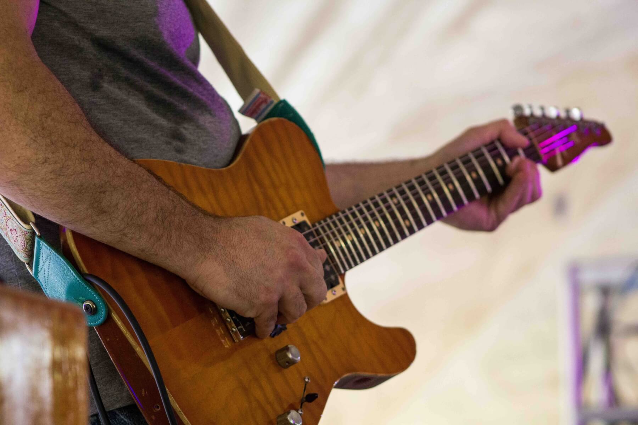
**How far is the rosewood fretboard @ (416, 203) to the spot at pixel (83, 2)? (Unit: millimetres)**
Around 390 mm.

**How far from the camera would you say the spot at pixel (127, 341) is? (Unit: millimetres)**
641 mm.

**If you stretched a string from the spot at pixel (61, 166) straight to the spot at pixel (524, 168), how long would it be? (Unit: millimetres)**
The distance is about 550 mm.

